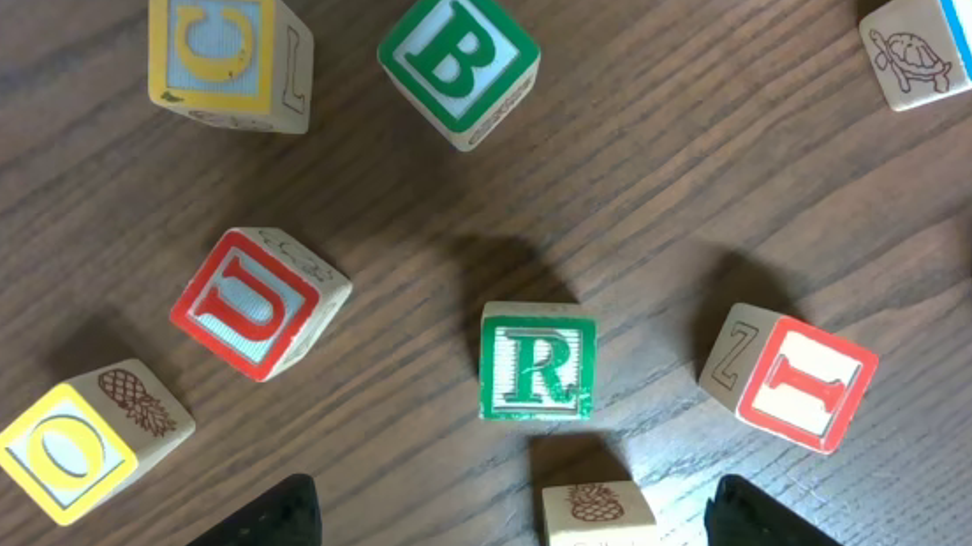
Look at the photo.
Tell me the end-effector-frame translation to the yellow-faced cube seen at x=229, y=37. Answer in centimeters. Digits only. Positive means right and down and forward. [-6.6, -7.0, 7.9]
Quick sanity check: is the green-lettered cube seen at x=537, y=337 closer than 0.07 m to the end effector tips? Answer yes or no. yes
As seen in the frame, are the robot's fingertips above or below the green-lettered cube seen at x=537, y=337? below
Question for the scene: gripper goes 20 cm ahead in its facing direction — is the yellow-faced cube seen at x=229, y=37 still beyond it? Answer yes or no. no
